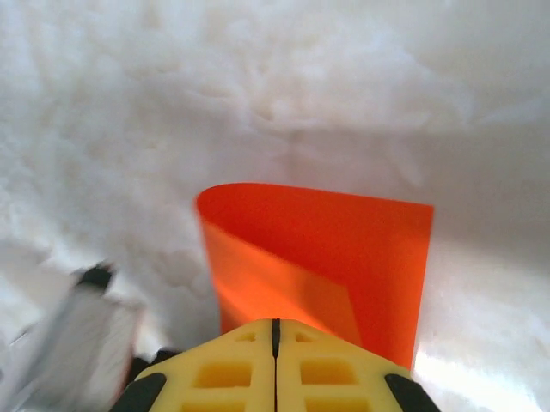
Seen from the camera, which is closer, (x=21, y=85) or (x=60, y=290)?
(x=60, y=290)

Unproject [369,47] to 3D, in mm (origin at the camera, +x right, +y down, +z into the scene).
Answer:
(35, -60, 124)

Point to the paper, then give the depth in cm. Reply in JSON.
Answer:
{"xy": [352, 239], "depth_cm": 13.5}

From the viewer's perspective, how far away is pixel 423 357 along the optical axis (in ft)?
0.416

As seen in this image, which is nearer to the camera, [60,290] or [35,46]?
[60,290]

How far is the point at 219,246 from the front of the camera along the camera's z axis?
0.179 meters

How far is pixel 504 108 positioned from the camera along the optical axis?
103mm

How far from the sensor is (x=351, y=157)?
5.25 inches

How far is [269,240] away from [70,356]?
0.294 feet

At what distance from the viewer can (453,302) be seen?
0.119 meters

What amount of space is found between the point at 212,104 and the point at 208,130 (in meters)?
0.014

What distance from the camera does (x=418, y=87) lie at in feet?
0.381

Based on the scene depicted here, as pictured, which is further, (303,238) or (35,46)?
(35,46)

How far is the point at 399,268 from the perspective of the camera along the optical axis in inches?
4.97

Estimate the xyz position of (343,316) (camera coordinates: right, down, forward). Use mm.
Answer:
(29, 45, 142)

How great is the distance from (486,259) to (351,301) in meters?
0.052

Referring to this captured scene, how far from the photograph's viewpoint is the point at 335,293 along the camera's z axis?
0.468 ft

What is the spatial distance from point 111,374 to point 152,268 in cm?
13.0
